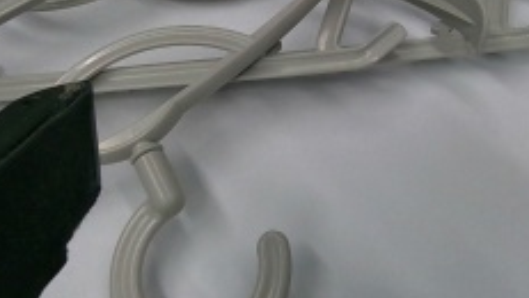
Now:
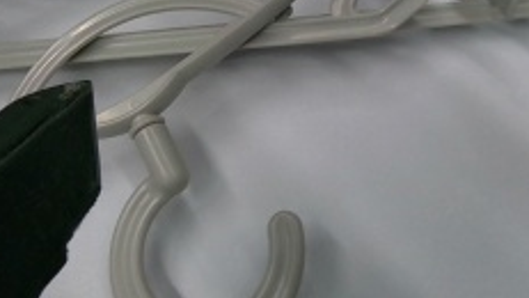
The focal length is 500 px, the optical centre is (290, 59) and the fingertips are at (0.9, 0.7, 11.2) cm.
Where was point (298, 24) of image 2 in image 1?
[288, 58]
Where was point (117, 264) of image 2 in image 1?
[117, 284]
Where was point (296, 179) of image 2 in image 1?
[286, 202]
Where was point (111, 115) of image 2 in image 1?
[112, 143]
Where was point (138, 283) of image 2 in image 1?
out of view
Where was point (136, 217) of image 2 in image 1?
[135, 237]
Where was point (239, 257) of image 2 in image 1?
[231, 275]
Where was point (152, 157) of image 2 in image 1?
[150, 181]
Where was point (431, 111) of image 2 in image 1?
[412, 138]
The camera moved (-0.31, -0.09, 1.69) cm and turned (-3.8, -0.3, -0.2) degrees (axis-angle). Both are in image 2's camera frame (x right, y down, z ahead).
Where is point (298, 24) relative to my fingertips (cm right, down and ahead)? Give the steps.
Match in image 1: (288, 58)
Lens distortion: small
Corrected for the turn = (288, 58) rotated by (3.8, 0.3, 0.2) degrees = (291, 25)
Parallax in x = 291 - 298 = -7 px, too small to triangulate
Estimated depth ~ 20.9 cm
Right of the camera = (x - centre x) * depth / focal length = (298 - 290) * 20.9 / 500 = 0.3 cm
Down from the camera = (y - centre y) * depth / focal length = (24 - 59) * 20.9 / 500 = -1.5 cm
Offset = (right, down, depth) - fingertips = (0.3, -1.5, 20.9) - (0.9, 0.7, 11.2) = (-0.6, -2.2, 9.7) cm
Would the fingertips close on that exact spot? no
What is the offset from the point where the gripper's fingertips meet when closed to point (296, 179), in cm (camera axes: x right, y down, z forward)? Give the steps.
Match in image 1: (286, 202)
Lens distortion: small, but there's too little parallax to triangulate reliably
Estimated depth ~ 18.9 cm
Right of the camera = (x - centre x) * depth / focal length = (296 - 290) * 18.9 / 500 = 0.2 cm
Down from the camera = (y - centre y) * depth / focal length = (179 - 59) * 18.9 / 500 = 4.5 cm
Offset = (right, down, depth) - fingertips = (0.2, 4.5, 18.9) - (0.9, 0.7, 11.2) = (-0.7, 3.8, 7.7) cm
Would the fingertips close on that exact spot? no
